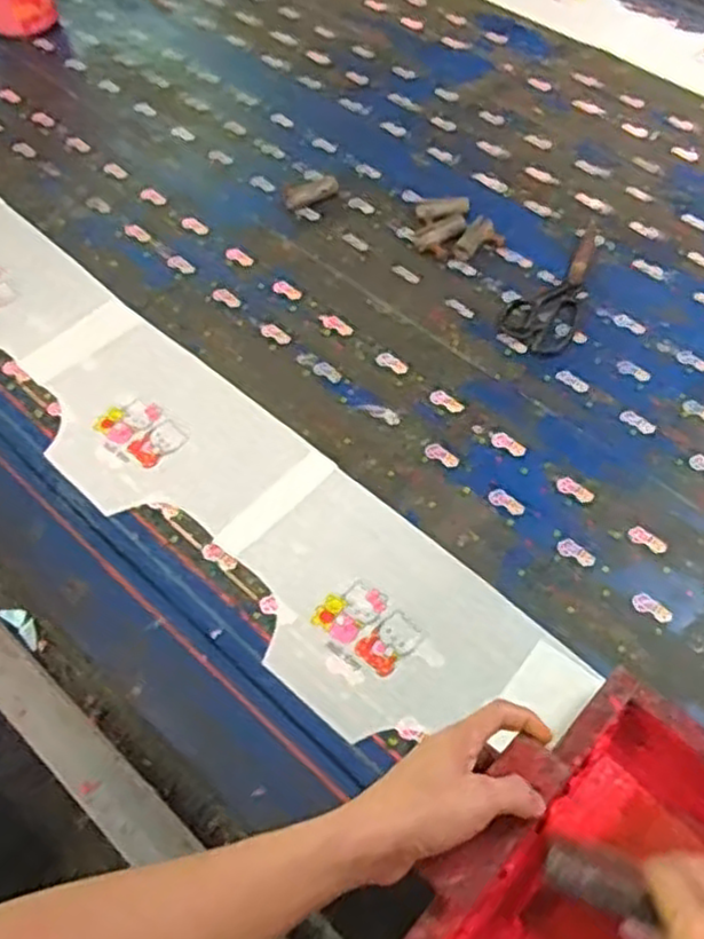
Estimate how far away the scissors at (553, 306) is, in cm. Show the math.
Edges: (499, 328), (595, 236)
Actual size across the line of sight ≈ 14.1 cm
Apparent size = sqrt((595 - 499)^2 + (328 - 236)^2) = 133 px
Focal length ≈ 800 px
Distance = focal length * actual size / apparent size = 800 * 14.1 / 133 = 84.8 cm
